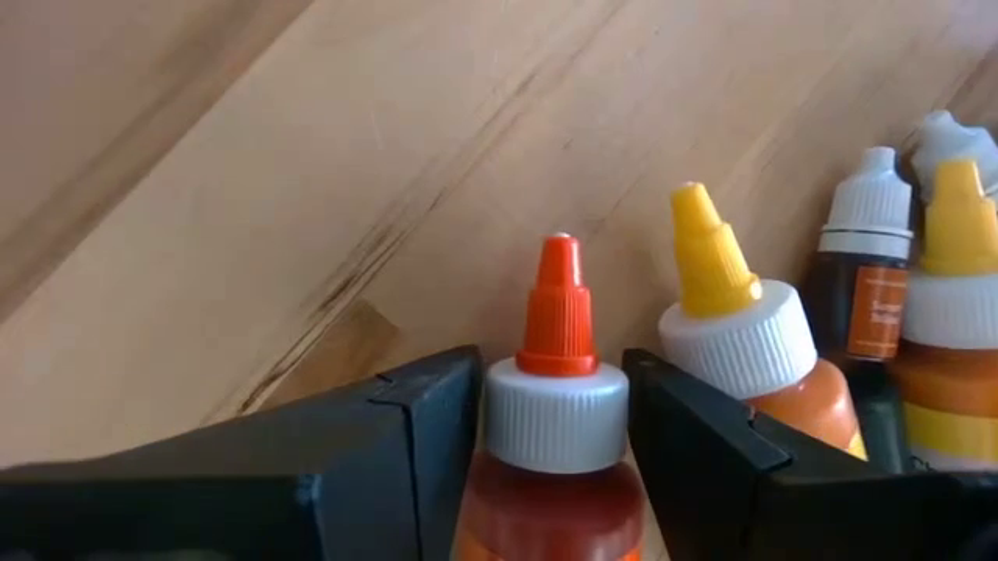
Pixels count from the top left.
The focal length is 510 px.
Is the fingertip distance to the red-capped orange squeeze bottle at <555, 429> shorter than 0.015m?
no
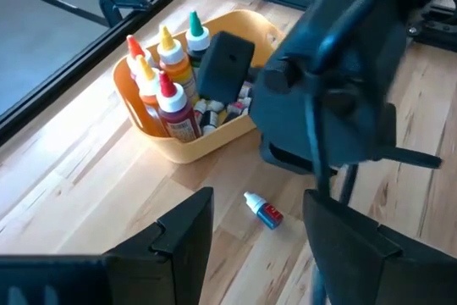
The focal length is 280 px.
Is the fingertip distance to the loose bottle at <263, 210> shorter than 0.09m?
no
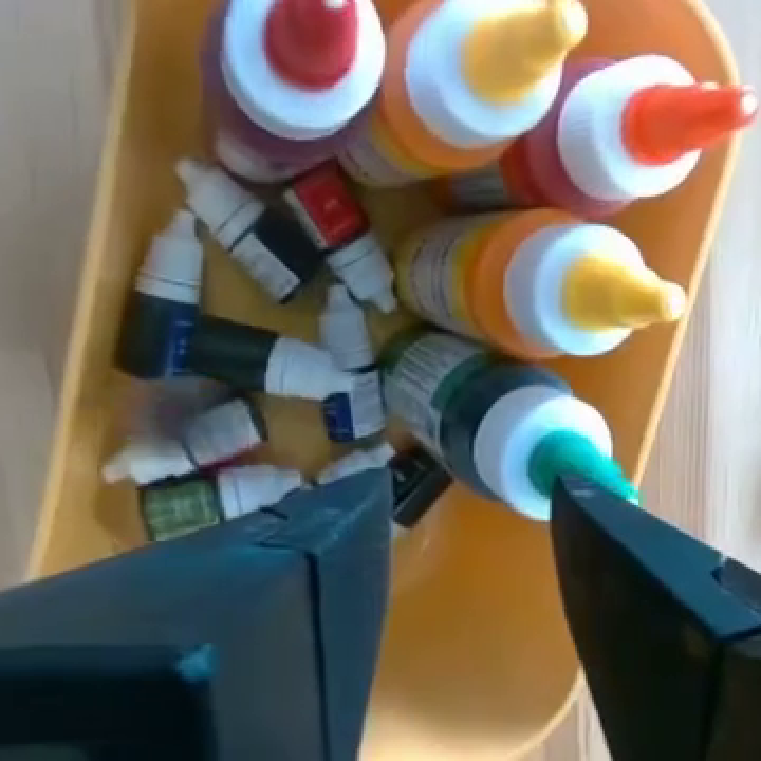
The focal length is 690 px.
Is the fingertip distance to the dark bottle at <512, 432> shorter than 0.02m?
no
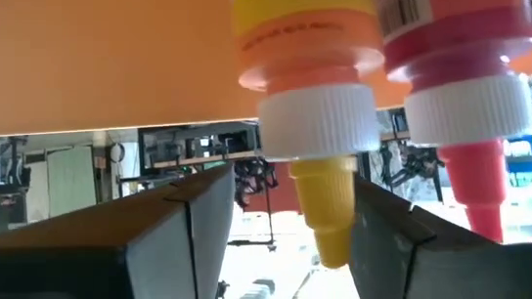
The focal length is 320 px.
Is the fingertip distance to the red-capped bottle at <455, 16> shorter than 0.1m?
yes
